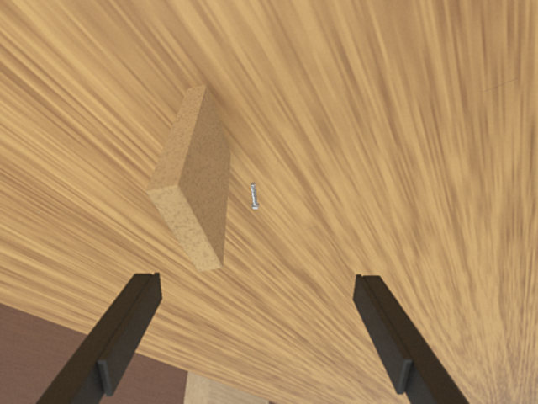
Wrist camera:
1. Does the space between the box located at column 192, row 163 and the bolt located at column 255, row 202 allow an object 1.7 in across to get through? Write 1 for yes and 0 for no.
0
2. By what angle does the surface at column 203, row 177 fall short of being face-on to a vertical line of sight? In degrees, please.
90°
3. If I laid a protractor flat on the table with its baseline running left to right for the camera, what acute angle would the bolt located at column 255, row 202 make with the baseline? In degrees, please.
87°
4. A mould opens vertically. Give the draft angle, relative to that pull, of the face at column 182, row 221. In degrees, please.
90°
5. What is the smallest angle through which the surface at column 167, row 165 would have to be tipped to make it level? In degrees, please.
90°
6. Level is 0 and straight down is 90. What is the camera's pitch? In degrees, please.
48°
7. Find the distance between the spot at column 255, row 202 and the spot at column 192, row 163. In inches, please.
4.4 in
